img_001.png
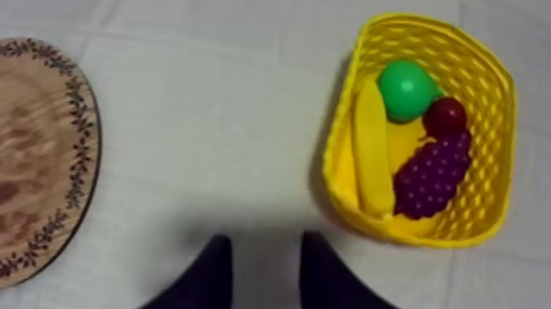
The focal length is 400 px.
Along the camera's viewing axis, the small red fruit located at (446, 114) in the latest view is 39.1 cm out.
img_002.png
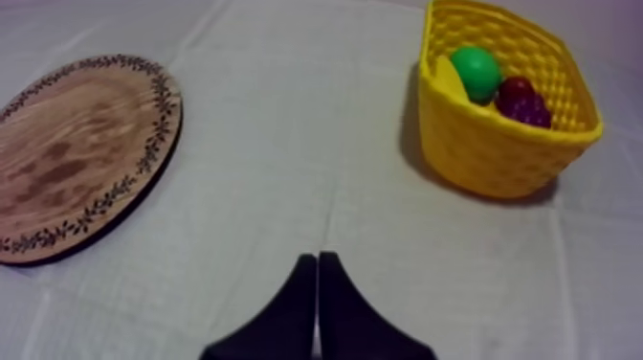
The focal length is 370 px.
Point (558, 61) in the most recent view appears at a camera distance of 35.7 cm.
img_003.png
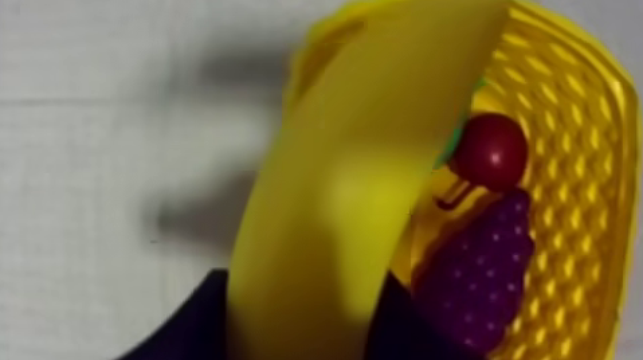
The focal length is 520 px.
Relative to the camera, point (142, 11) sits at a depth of 29.7 cm.
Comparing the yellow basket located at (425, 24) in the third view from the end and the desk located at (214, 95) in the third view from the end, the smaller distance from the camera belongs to the yellow basket.
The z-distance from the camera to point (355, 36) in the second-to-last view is 47.8 cm.
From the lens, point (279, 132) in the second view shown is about 35.7 cm away.
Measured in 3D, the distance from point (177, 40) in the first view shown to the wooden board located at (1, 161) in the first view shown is 24.8 cm.
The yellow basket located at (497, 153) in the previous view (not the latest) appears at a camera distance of 27.1 cm.
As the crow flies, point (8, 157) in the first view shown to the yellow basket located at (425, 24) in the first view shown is 46.6 cm.
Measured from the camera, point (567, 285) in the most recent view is 26.0 cm away.
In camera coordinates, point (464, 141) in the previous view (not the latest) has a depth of 27.8 cm.
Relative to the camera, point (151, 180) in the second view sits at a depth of 29.8 cm.
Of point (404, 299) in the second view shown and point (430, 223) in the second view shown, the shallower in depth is point (404, 299) in the second view shown.
